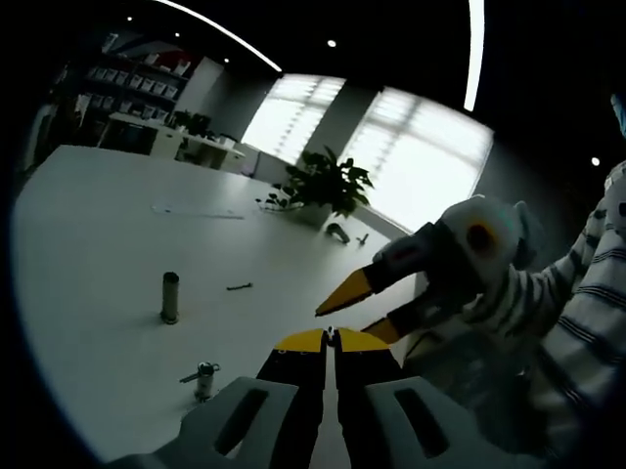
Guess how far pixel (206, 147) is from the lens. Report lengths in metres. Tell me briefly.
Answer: I'd estimate 3.14 m.
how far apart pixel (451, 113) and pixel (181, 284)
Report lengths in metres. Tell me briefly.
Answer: Looks like 3.20 m.
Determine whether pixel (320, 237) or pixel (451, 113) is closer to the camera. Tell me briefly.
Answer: The nearer one is pixel (320, 237).
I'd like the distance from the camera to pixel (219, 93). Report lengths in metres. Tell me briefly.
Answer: I'd say 3.99 m.
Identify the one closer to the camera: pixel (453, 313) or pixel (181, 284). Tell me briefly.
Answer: Pixel (453, 313) is closer.
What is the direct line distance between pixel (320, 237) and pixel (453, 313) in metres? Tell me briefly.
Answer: Around 0.72 m, point to point.
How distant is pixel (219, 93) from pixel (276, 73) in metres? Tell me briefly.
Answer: Just about 1.78 m.
